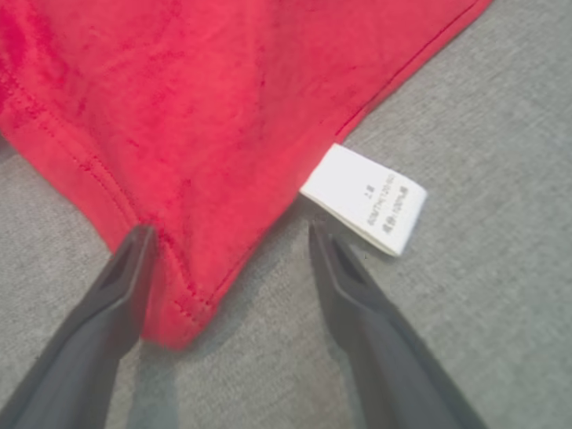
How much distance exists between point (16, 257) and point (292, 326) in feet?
0.295

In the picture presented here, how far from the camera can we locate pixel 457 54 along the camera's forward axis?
141mm

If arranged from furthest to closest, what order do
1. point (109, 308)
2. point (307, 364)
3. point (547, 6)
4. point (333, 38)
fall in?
point (547, 6)
point (333, 38)
point (307, 364)
point (109, 308)

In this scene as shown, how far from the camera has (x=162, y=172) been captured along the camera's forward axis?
110 millimetres

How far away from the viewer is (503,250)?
114 millimetres

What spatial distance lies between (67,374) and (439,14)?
6.20 inches

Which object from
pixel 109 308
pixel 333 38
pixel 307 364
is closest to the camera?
pixel 109 308

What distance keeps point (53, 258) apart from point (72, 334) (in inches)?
2.35

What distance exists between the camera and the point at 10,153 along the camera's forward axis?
0.138 meters

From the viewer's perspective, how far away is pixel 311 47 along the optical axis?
0.123 metres

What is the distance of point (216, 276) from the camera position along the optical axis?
0.102m

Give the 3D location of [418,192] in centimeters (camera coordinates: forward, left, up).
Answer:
(11.7, -3.8, 0.7)

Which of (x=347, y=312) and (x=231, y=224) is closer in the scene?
(x=347, y=312)

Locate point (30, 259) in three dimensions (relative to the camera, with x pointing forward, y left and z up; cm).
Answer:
(11.6, 8.1, -1.5)

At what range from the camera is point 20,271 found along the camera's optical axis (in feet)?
0.374

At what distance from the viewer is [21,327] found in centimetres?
10.7

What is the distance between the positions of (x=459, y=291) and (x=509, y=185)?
0.120 feet

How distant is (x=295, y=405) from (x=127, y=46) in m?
0.115

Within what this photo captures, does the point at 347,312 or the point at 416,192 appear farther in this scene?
the point at 416,192

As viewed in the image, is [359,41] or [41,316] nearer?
[41,316]

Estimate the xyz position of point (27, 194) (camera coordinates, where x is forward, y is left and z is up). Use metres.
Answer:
(0.128, 0.092, 0.007)

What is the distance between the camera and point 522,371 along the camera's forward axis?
103 mm

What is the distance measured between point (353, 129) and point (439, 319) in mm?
62
